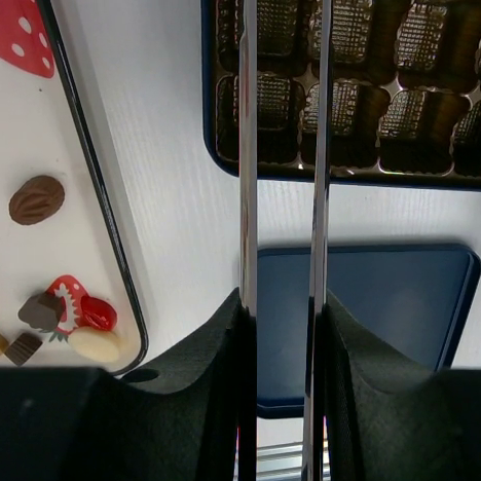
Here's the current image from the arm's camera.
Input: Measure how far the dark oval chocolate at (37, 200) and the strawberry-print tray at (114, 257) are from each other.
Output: 2.4 inches.
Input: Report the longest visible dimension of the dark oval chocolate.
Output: 1.4 inches.
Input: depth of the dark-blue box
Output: 8.5 inches.
